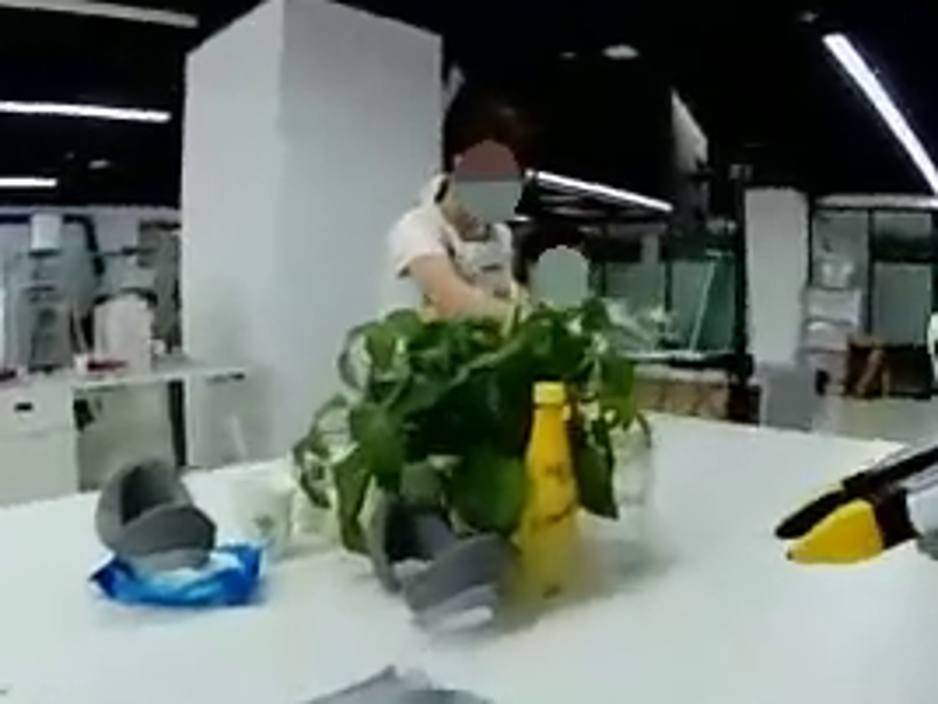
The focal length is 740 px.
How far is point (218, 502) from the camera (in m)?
1.05
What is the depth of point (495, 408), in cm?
70.3
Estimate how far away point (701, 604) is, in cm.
68.7
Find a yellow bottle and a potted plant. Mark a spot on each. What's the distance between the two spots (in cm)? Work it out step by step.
Yellow bottle: at (547, 516), depth ~ 70.3 cm
Potted plant: at (425, 425), depth ~ 74.0 cm
Difference across the image ~ 14.7 cm
Depth difference = 74.0 - 70.3 = 3.7 cm
Straight-line distance = sqrt(difference across the image**2 + depth difference**2) = sqrt(14.7**2 + 3.7**2) = 15.2 cm
